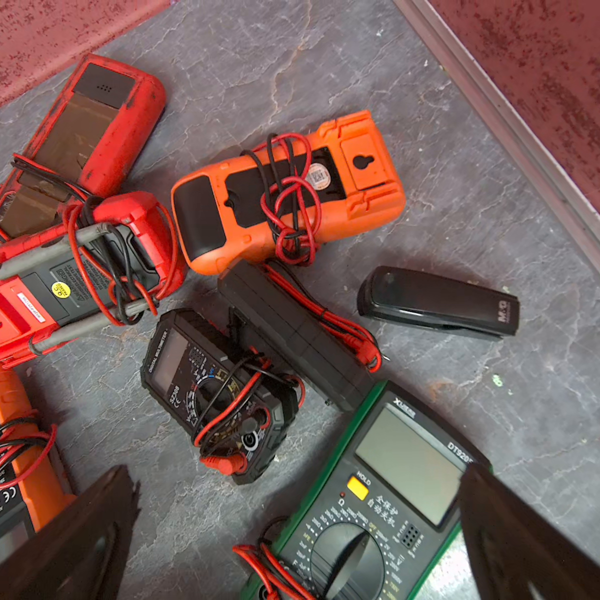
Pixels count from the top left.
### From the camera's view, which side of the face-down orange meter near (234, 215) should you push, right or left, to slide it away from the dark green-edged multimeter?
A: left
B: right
B

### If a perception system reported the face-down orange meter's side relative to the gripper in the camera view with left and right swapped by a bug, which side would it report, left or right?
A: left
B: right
B

